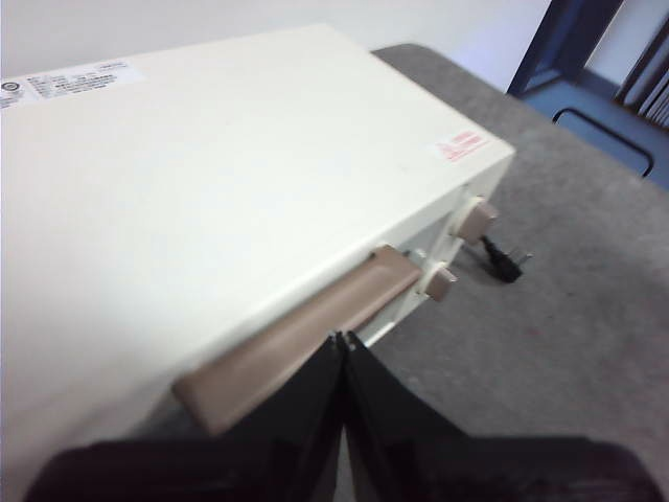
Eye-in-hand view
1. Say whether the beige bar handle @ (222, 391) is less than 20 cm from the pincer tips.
Yes
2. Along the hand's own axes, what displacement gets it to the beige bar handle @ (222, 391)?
Left by 5.0 cm, down by 5.0 cm, forward by 5.6 cm
